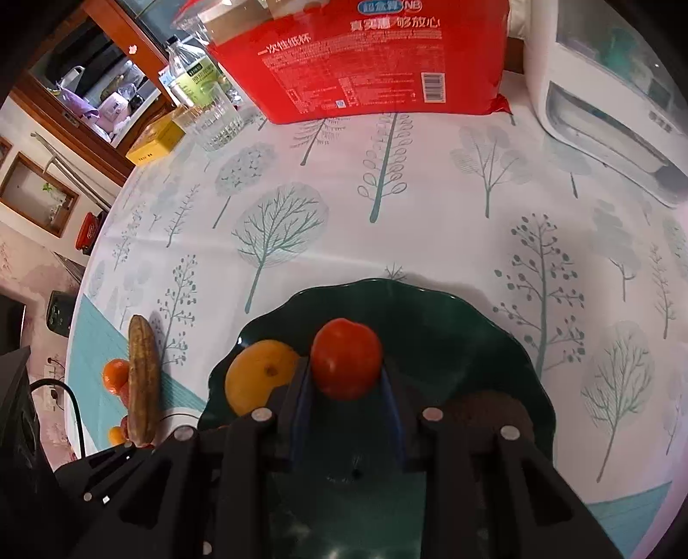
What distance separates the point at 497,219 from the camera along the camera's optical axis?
0.17 meters

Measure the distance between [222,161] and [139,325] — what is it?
23.2 cm

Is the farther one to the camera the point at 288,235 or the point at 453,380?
the point at 288,235

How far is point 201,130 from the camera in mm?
291

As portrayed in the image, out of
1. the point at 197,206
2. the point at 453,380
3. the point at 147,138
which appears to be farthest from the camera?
the point at 147,138

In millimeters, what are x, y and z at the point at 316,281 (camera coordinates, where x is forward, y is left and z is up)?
(198, 22, 11)

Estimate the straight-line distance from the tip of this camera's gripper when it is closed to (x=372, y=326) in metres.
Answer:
0.04

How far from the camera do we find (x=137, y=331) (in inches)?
8.31

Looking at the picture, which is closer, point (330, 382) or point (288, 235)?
point (330, 382)

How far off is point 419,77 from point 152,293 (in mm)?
376

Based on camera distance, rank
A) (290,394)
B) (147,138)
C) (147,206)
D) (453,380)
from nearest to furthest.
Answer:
1. (290,394)
2. (453,380)
3. (147,206)
4. (147,138)

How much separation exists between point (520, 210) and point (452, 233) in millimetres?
66

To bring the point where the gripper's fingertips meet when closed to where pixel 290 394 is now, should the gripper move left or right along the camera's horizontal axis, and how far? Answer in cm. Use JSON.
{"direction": "left", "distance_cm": 2.2}

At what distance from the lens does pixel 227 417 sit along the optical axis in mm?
166

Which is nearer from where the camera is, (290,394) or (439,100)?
(290,394)

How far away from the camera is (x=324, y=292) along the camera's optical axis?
0.16m

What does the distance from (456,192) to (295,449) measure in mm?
205

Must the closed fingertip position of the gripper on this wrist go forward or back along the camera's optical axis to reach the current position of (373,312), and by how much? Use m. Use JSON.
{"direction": "forward", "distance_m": 0.029}

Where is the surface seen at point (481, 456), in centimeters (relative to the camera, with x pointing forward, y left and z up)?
(6.5, -4.4, -5.2)

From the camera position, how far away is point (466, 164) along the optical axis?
192 millimetres

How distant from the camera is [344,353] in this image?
11.0 cm

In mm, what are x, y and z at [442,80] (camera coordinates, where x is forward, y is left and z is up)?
(172, -91, 203)

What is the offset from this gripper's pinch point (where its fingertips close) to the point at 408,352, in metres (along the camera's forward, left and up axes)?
(0.023, -0.037, 0.002)

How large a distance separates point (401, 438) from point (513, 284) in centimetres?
13.9

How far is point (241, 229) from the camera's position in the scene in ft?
0.78

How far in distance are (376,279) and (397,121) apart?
0.627 feet

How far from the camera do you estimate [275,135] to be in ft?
0.90
